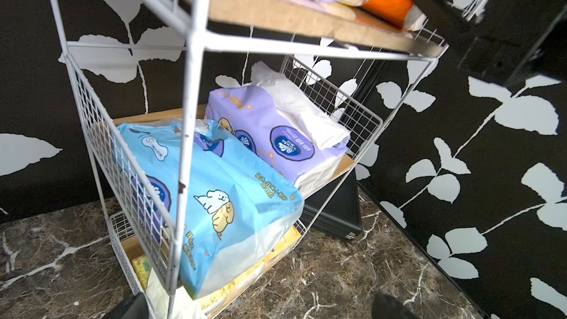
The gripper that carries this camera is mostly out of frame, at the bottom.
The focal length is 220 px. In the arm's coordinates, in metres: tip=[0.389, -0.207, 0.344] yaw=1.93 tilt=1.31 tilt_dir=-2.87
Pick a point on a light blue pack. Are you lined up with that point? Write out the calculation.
Light blue pack: at (244, 203)
Spot straight below the gripper: below the picture
Error right in the picture ≈ -0.008 m
Error up in the picture ≈ 0.069 m
Picture right, in the arm's axes = (cos(yaw), sin(yaw)) = (cos(1.93), sin(1.93)) = (-0.352, 0.936)
Picture up, in the arm's axes = (-sin(yaw), cos(yaw)) = (-0.936, -0.352)
Move = error right × picture right + error up × picture up = -0.008 × (-0.352, 0.936) + 0.069 × (-0.936, -0.352) = (-0.062, -0.032) m
Goal = tip + move = (0.389, -0.207) + (-0.062, -0.032) = (0.327, -0.239) m
Length of the move = √((-0.062)² + (-0.032)²) = 0.070 m
Lined up (within 0.02 m)? 0.070 ≥ 0.02, so no
